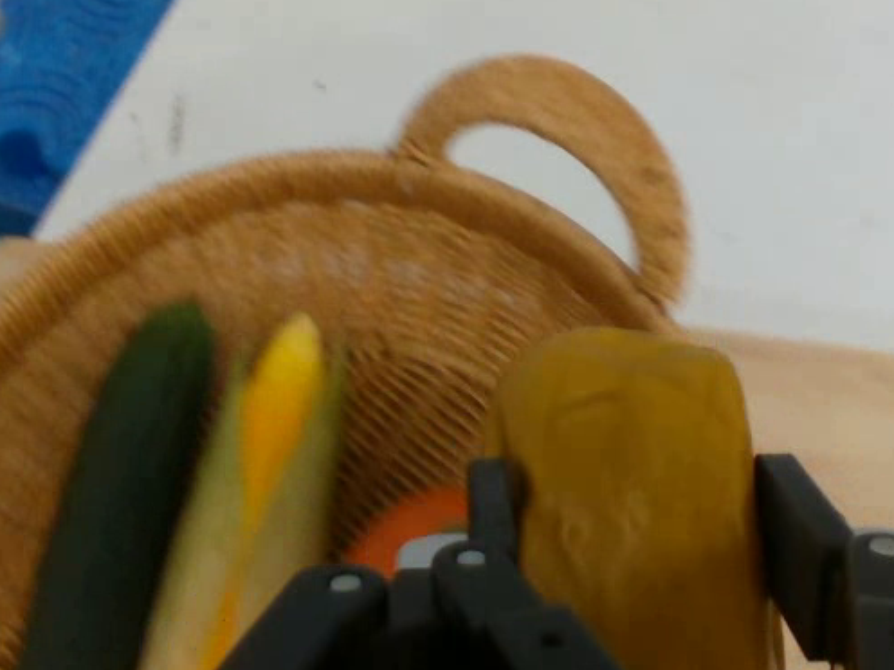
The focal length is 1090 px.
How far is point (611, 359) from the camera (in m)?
0.20
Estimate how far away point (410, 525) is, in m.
0.34
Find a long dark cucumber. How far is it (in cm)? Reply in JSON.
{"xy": [125, 488], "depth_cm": 37.2}
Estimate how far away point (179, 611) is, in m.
0.35
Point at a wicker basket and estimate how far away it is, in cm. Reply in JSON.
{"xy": [422, 260], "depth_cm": 40.4}
